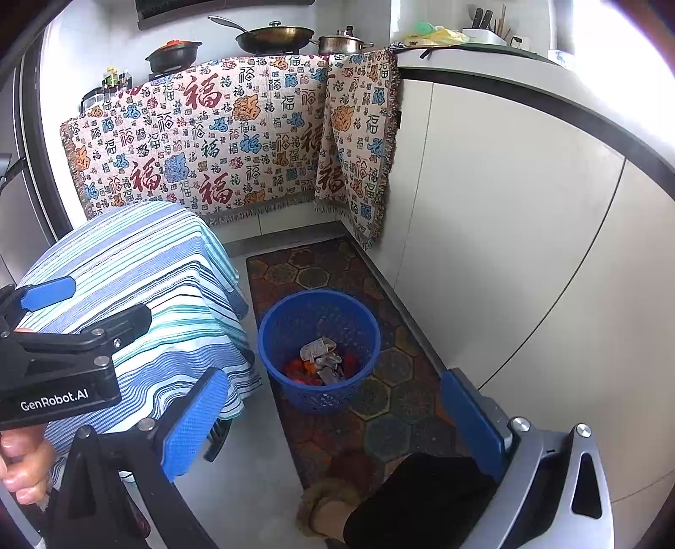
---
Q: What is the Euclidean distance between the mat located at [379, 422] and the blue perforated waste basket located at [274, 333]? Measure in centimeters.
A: 36.2 cm
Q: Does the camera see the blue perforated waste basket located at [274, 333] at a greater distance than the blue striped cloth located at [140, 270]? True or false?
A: true
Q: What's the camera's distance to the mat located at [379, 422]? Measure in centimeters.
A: 62.1 cm
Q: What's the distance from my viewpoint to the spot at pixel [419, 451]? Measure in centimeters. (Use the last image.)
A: 55.8 cm
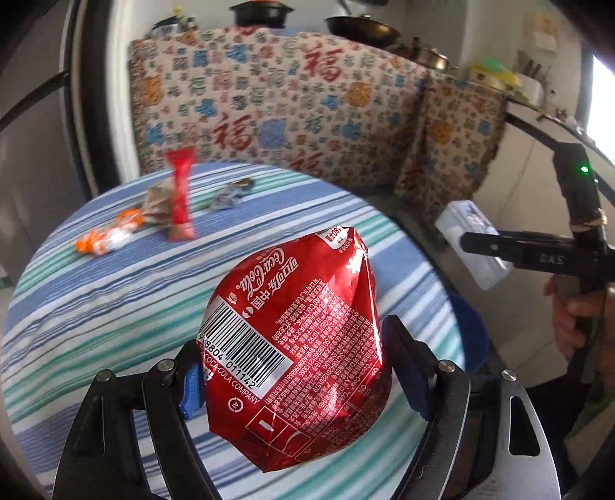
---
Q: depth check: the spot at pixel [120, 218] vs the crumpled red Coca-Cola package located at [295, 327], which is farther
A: the spot at pixel [120, 218]
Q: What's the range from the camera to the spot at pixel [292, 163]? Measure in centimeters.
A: 73.3 cm
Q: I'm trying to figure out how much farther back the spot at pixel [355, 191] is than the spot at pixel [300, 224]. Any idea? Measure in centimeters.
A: 55.3 cm
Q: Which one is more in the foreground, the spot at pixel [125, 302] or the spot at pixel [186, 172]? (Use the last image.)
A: the spot at pixel [125, 302]
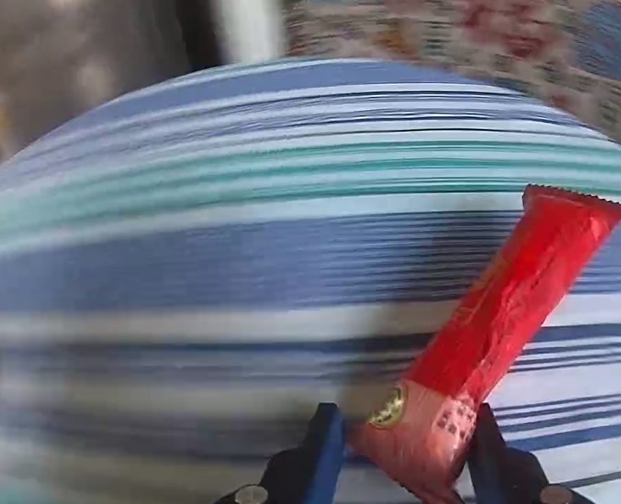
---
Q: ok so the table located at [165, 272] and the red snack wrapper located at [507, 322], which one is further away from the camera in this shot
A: the table
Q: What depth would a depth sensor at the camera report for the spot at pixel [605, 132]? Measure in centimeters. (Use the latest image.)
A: 41.8 cm
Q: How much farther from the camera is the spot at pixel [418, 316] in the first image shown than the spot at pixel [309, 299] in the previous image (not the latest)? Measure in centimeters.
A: 63.4 cm
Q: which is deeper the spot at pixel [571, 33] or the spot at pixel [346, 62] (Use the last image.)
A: the spot at pixel [571, 33]
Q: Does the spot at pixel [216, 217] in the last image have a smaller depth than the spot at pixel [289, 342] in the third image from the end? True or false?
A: true
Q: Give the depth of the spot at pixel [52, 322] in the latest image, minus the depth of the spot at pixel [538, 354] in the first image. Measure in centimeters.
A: -18.3 cm
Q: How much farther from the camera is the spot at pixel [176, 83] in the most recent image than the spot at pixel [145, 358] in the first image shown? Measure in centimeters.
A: 8.3 cm
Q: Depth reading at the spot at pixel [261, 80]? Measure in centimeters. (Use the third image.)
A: 29.8 cm
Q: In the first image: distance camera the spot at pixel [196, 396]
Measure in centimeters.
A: 8.3 cm
